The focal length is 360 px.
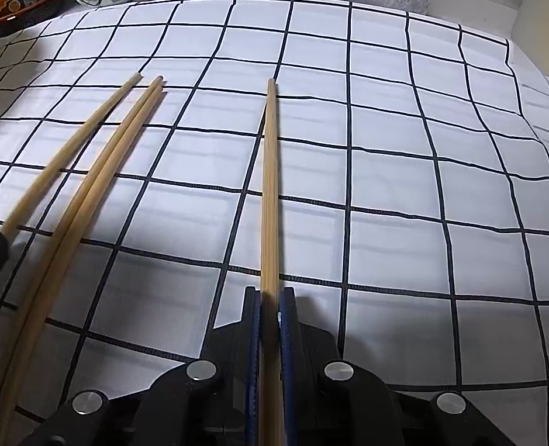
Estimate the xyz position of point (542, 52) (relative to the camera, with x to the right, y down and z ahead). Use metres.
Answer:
(0.290, -0.181, 0.274)

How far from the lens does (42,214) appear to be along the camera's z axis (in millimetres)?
147

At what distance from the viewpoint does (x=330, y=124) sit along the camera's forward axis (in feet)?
0.624

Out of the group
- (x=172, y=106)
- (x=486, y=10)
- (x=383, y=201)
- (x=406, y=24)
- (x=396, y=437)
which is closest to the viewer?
(x=396, y=437)

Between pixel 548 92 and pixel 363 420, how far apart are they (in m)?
0.307

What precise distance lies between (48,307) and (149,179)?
0.247 ft

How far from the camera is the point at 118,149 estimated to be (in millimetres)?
170

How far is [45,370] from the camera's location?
0.106 meters

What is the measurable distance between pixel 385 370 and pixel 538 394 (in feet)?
0.235

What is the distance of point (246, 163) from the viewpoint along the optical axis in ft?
0.557

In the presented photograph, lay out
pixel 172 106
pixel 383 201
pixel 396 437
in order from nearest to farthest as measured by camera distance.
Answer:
pixel 396 437, pixel 383 201, pixel 172 106

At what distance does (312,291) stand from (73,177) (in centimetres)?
12.8

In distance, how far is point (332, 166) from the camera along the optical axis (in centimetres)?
17.1

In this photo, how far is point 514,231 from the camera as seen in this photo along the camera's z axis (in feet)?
0.495

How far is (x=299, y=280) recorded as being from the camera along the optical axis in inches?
5.34

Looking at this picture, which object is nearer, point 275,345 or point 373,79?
point 275,345

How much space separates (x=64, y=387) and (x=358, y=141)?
17.5cm

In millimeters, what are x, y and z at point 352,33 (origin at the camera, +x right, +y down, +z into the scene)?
(60, -143, 242)

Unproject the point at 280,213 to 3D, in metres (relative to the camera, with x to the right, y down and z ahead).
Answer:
(0.002, -0.004, 0.154)

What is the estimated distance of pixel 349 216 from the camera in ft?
0.507

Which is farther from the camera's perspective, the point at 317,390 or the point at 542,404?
the point at 542,404

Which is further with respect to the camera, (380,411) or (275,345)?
(275,345)

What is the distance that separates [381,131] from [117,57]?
197mm
